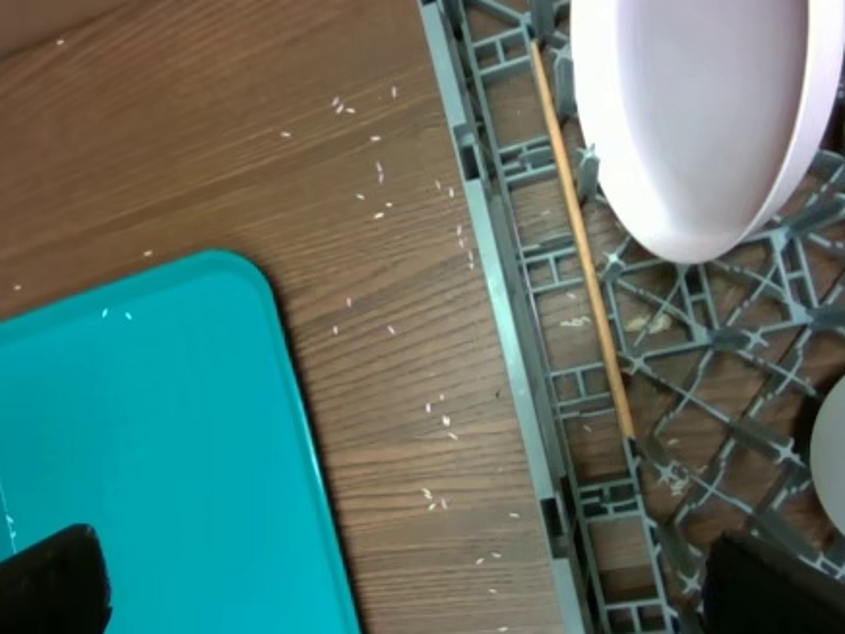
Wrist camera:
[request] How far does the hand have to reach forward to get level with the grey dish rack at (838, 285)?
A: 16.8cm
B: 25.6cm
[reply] B
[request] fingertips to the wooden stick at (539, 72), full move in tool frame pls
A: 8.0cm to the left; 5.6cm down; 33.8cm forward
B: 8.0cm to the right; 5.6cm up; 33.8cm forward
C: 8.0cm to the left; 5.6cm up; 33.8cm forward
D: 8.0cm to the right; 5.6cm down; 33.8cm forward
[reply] B
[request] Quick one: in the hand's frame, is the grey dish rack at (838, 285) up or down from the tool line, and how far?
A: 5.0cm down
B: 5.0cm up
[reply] A
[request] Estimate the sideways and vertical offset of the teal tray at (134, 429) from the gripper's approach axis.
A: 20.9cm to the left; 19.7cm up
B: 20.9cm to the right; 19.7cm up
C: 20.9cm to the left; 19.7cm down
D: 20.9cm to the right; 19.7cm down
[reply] C
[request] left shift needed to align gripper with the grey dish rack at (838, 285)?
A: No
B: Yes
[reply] A
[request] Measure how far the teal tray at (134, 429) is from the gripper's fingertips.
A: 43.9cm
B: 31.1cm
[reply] A
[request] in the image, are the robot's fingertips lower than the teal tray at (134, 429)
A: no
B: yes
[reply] B
